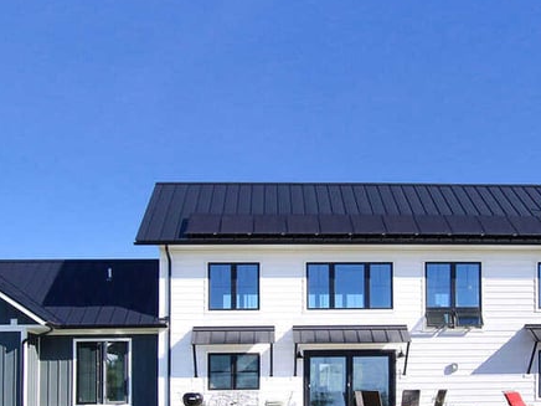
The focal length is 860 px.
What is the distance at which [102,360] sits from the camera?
25.7 m

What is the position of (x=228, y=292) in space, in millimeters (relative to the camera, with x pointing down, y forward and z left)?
(2749, 25998, 1241)

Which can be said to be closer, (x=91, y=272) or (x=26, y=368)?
(x=26, y=368)

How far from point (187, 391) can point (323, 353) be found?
424 centimetres

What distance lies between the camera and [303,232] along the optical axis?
25.9 meters

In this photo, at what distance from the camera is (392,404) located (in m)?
25.5

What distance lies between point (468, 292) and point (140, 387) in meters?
10.4

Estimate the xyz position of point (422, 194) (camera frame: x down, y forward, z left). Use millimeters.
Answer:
(-264, 29871, -5332)

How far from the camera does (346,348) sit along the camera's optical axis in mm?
25642

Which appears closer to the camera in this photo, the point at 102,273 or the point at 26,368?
the point at 26,368

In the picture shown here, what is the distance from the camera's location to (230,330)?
25409 millimetres

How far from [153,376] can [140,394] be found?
63 centimetres

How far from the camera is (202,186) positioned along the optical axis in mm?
30166

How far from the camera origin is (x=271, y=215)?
2770 centimetres

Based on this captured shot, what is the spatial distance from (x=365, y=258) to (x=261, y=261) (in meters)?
3.22

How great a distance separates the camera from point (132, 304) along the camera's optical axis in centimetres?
2673

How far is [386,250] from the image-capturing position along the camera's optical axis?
2630 cm

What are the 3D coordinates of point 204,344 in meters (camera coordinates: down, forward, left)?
(4.17, 24.91, 1.93)

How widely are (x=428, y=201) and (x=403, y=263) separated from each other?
3.80m

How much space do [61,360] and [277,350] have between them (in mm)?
6390
